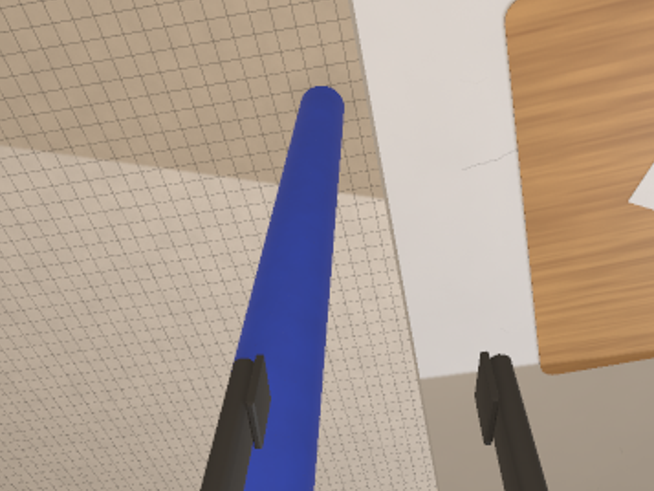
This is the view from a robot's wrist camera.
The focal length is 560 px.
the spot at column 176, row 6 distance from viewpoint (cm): 105.8
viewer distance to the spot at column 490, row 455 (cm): 37.8
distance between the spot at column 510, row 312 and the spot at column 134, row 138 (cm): 107.6
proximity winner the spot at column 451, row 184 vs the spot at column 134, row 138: spot at column 451, row 184
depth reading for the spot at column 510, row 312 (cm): 30.4
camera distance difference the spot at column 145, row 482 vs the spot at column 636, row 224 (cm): 167.9
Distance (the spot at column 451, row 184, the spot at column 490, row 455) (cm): 21.4
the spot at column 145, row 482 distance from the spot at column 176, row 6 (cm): 153.7
